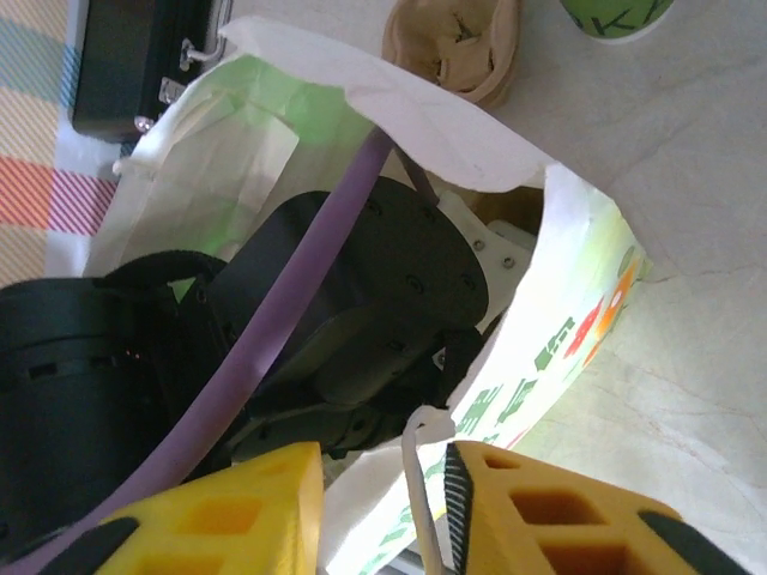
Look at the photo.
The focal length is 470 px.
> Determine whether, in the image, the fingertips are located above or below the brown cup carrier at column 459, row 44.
below
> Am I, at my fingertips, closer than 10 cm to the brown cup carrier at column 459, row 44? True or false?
false
